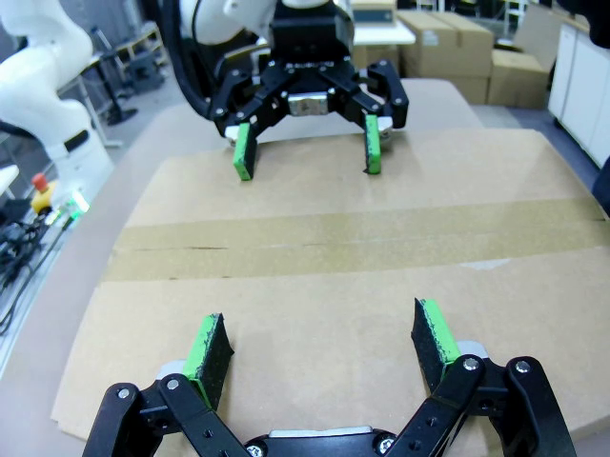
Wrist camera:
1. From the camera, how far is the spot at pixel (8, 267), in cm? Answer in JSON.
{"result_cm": 57.1}
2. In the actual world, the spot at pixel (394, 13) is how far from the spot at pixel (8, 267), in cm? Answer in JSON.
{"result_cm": 153.8}
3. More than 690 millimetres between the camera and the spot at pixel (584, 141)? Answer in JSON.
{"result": true}
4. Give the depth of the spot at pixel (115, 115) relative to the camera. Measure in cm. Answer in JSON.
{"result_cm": 290.6}
